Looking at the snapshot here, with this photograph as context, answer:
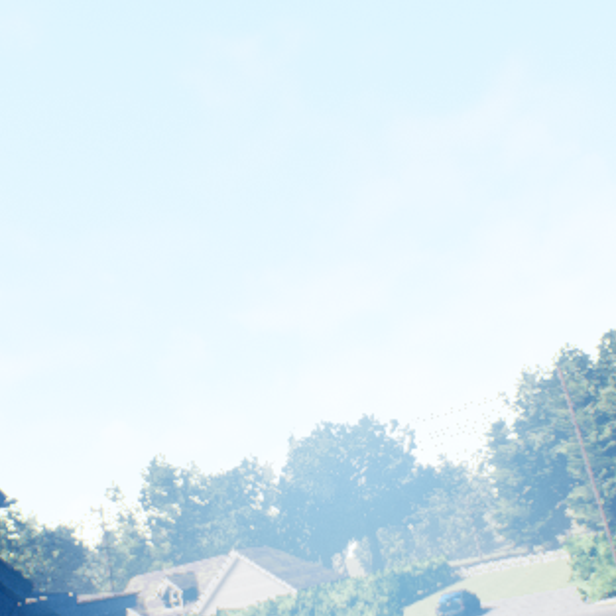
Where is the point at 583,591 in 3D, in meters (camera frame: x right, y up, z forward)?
(14.47, -14.86, 30.06)

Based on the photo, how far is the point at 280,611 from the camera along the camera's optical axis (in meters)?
36.9

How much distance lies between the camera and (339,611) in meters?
35.3

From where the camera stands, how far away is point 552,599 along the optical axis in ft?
113

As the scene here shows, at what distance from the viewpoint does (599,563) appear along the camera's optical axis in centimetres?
2995

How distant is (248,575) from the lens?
4915 centimetres

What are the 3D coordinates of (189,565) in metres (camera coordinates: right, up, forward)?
(-11.30, -25.03, 57.25)

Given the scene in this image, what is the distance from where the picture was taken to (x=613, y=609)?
2633cm

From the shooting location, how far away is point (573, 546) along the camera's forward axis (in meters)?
30.8

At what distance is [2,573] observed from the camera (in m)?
3.83

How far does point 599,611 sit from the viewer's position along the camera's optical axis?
26.6 meters
